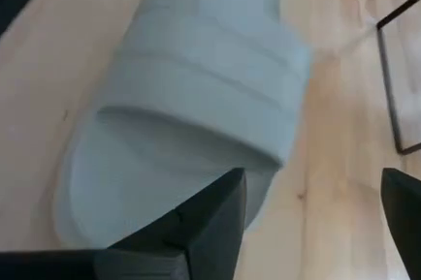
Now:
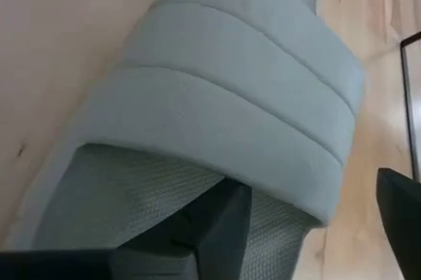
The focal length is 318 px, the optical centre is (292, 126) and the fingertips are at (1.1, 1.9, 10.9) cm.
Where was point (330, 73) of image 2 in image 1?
[276, 49]
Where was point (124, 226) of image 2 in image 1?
[134, 171]
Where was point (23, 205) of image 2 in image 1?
[66, 156]
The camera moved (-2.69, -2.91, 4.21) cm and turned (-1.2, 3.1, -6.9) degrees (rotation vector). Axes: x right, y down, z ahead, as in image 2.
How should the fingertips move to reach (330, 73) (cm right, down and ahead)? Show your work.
Same point in image 1: (276, 49)
Lens distortion: small
With the camera's turn undone = (276, 49) rotated by (1.2, -3.1, 6.9) degrees = (268, 39)
Parallax in x = 268 − 330 = -62 px
Pixels from centre = 268 − 292 = -24 px
Depth = (focal length × move right − pixels from centre × move ahead) / parallax = (318 × (-2.69) − (-24) × 4.21) / (-62) = (-855.42 − (-101.04)) / (-62) = -754.38 / (-62) = 12.2 cm
Right of the camera = (x − centre x) × depth / focal length = (330 − 292) × 12.2 / 318 = 1.5 cm
Down from the camera = (y − centre y) × depth / focal length = (73 − 126) × 12.2 / 318 = -2.0 cm
Offset = (right, down, depth) − fingertips = (1.5, -2.0, 12.2) − (1.1, 1.9, 10.9) = (0.4, -3.9, 1.3) cm
If I closed now, would that point be between the fingertips? no
